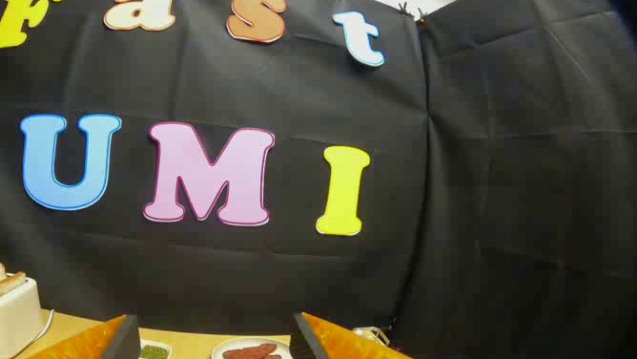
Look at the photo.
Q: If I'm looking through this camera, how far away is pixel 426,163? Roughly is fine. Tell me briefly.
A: 1.09m from the camera.
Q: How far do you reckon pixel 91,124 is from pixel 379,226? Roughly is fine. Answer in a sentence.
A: It's about 0.92m.
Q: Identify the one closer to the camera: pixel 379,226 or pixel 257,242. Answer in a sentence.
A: Pixel 257,242 is closer to the camera.
